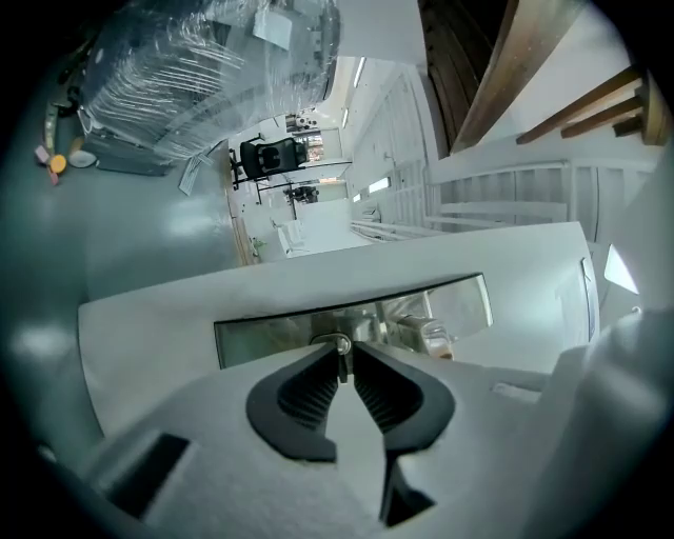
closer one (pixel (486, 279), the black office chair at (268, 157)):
pixel (486, 279)
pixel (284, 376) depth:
6.5 cm
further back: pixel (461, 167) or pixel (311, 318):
pixel (461, 167)
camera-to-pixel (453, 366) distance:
6.3 cm
